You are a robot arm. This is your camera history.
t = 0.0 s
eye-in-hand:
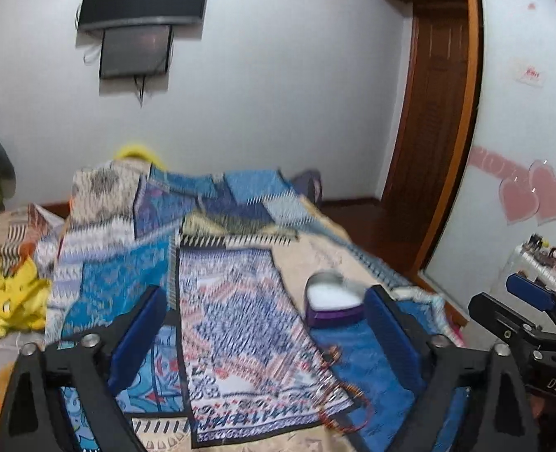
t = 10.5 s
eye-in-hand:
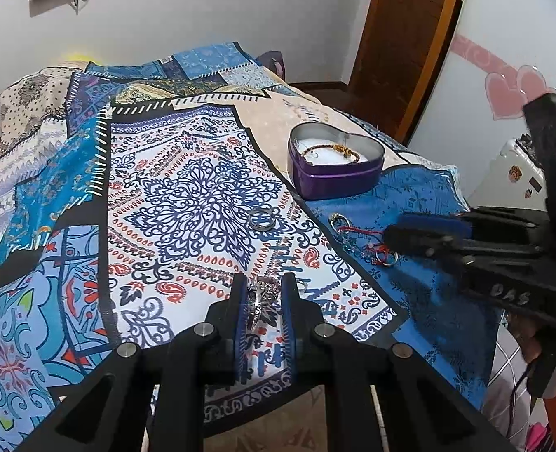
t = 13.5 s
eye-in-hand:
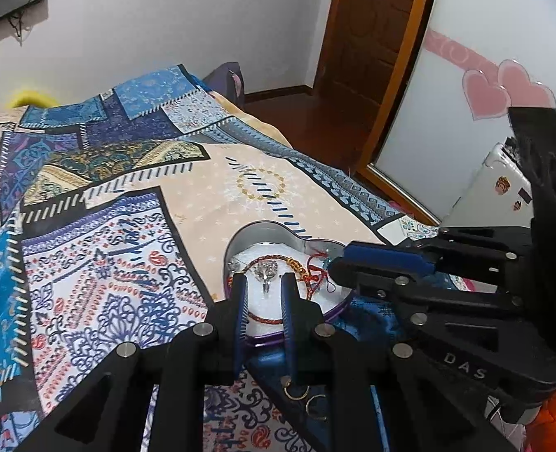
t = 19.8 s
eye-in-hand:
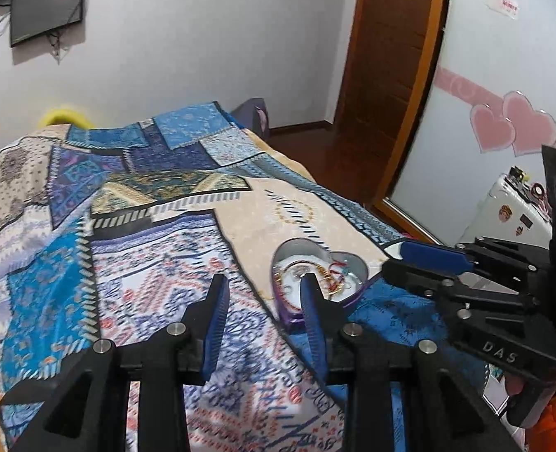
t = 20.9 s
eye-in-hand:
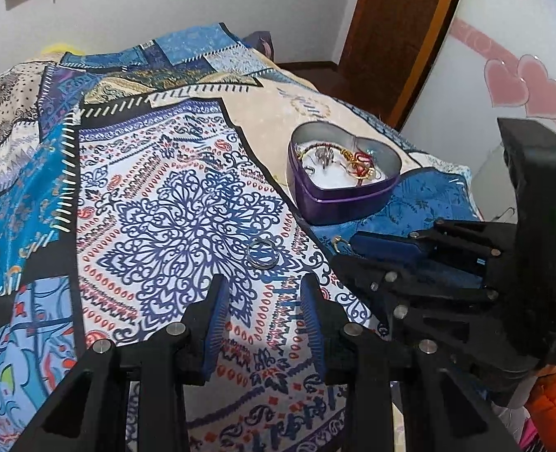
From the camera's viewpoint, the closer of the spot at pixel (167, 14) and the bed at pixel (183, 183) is the bed at pixel (183, 183).
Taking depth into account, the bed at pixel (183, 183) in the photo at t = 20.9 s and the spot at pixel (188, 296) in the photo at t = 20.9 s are 99 millimeters apart.
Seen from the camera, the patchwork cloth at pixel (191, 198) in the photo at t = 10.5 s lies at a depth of 206 millimeters.
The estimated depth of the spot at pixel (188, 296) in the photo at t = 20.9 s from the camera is 134 millimeters.
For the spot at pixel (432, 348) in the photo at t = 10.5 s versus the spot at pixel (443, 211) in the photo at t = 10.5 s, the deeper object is the spot at pixel (443, 211) in the photo at t = 10.5 s.
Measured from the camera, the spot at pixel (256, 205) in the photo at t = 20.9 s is 193 millimeters away.
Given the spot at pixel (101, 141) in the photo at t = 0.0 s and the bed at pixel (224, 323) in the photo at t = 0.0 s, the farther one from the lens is the spot at pixel (101, 141) in the photo at t = 0.0 s.
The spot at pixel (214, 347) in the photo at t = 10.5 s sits 73 millimeters from the camera.
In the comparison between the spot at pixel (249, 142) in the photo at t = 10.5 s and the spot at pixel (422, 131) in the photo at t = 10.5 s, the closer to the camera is the spot at pixel (249, 142) in the photo at t = 10.5 s.
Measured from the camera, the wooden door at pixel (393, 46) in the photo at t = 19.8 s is 1341 millimeters away.
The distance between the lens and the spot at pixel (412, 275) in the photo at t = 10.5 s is 179 millimeters.
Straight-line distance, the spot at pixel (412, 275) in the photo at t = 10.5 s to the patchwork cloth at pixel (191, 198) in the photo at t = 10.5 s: 192 millimeters.
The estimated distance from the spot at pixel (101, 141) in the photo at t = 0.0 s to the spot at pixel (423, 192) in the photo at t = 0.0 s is 2321 millimeters.
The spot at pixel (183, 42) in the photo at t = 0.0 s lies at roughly 1079 millimeters from the camera.
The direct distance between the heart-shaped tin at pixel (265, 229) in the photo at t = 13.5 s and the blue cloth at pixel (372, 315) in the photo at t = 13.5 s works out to 110 millimeters.
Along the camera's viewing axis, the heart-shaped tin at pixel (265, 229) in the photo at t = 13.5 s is 206 millimeters out.
